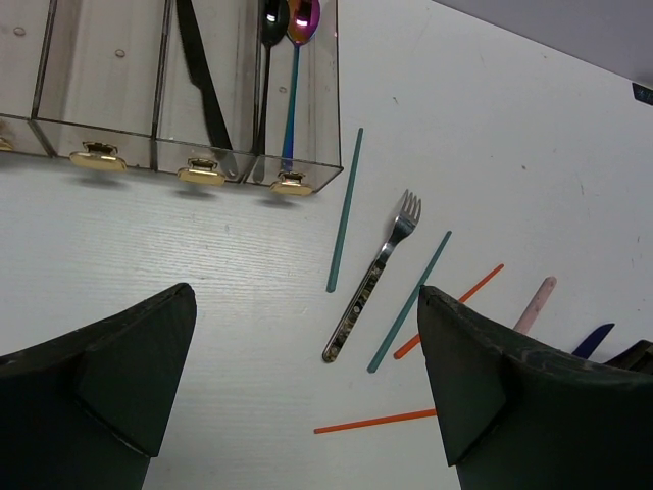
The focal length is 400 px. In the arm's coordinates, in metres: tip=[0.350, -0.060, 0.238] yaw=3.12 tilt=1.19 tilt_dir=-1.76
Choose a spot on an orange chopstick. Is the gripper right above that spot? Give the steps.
Orange chopstick: pixel (409, 346)
Going straight down, the gripper lands at: (213, 331)
Offset right in the image ≈ 0.199 m
Offset up in the image ≈ -0.009 m
Image right, in the arm's axes = (cos(yaw), sin(yaw)) = (cos(3.12), sin(3.12)) = (-1.000, 0.022)
Image up, in the arm's axes = (-sin(yaw), cos(yaw)) = (-0.022, -1.000)
Move = offset right * image right + offset up * image up = 0.199 * (-1.000, 0.022) + (-0.009) * (-0.022, -1.000) = (-0.199, 0.013) m
Target = tip + move = (0.350, -0.060) + (-0.199, 0.013) = (0.151, -0.047) m
Distance to move = sqrt((-0.199)^2 + 0.013^2) = 0.199 m
Lined up (within 0.02 m)? 0.199 >= 0.02, so no
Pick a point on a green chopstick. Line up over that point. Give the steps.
Green chopstick: pixel (404, 311)
Going straight down, the gripper lands at: (213, 331)
Offset right in the image ≈ 0.194 m
Offset up in the image ≈ 0.027 m
Image right, in the arm's axes = (cos(yaw), sin(yaw)) = (cos(3.12), sin(3.12)) = (-1.000, 0.022)
Image up, in the arm's axes = (-sin(yaw), cos(yaw)) = (-0.022, -1.000)
Move = offset right * image right + offset up * image up = 0.194 * (-1.000, 0.022) + 0.027 * (-0.022, -1.000) = (-0.195, -0.023) m
Target = tip + move = (0.350, -0.060) + (-0.195, -0.023) = (0.155, -0.083) m
Distance to move = sqrt((-0.195)^2 + (-0.023)^2) = 0.196 m
Lined up before the move (within 0.02 m)? 0.196 >= 0.02, so no
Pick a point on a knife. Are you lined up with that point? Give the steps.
Knife: pixel (189, 30)
Going straight down, the gripper lands at: (213, 331)
Offset right in the image ≈ -0.049 m
Offset up in the image ≈ 0.294 m
Image right, in the arm's axes = (cos(yaw), sin(yaw)) = (cos(3.12), sin(3.12)) = (-1.000, 0.022)
Image up, in the arm's axes = (-sin(yaw), cos(yaw)) = (-0.022, -1.000)
Move = offset right * image right + offset up * image up = -0.049 * (-1.000, 0.022) + 0.294 * (-0.022, -1.000) = (0.043, -0.295) m
Target = tip + move = (0.350, -0.060) + (0.043, -0.295) = (0.393, -0.355) m
Distance to move = sqrt(0.043^2 + (-0.295)^2) = 0.298 m
Lined up (within 0.02 m)? 0.298 >= 0.02, so no
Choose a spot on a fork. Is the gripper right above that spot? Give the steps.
Fork: pixel (406, 219)
Going straight down, the gripper lands at: (213, 331)
Offset right in the image ≈ 0.191 m
Offset up in the image ≈ 0.123 m
Image right, in the arm's axes = (cos(yaw), sin(yaw)) = (cos(3.12), sin(3.12)) = (-1.000, 0.022)
Image up, in the arm's axes = (-sin(yaw), cos(yaw)) = (-0.022, -1.000)
Move = offset right * image right + offset up * image up = 0.191 * (-1.000, 0.022) + 0.123 * (-0.022, -1.000) = (-0.194, -0.119) m
Target = tip + move = (0.350, -0.060) + (-0.194, -0.119) = (0.156, -0.179) m
Distance to move = sqrt((-0.194)^2 + (-0.119)^2) = 0.228 m
Lined up (within 0.02 m)? 0.228 >= 0.02, so no
